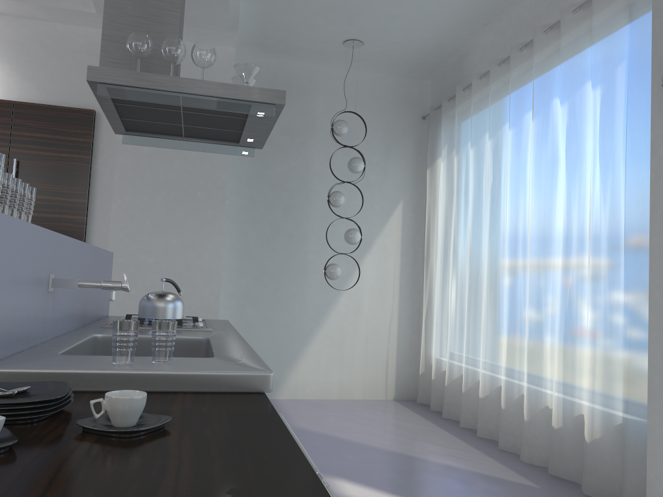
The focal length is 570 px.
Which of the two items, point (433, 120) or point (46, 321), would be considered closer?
point (46, 321)

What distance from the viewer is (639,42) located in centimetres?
319

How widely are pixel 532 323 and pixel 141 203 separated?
3.21m

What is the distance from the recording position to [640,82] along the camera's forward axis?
3.17 metres

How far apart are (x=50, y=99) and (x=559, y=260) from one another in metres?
4.10

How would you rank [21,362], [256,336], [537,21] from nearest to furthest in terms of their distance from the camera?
1. [21,362]
2. [537,21]
3. [256,336]

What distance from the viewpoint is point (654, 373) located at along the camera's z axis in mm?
2884

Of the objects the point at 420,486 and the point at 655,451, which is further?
the point at 420,486

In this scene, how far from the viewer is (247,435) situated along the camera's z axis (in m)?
1.12

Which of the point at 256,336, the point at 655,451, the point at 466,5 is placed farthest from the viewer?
the point at 256,336

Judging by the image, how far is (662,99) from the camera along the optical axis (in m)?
2.95

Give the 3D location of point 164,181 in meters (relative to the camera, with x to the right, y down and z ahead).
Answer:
(-1.40, -0.56, 4.83)

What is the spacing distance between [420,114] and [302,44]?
1554 millimetres

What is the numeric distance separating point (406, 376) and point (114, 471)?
5486mm

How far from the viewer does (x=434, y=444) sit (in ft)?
14.4

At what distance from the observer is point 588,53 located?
3.71m

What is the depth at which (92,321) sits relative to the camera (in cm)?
298

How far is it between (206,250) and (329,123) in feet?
6.87

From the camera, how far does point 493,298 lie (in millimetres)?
4616

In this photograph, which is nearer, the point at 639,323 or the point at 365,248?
the point at 639,323

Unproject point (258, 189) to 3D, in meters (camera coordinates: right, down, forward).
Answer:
(-0.75, -0.61, 5.88)

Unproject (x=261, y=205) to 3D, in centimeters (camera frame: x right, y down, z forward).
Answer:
(-71, -44, 588)

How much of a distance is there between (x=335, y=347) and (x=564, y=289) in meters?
2.80
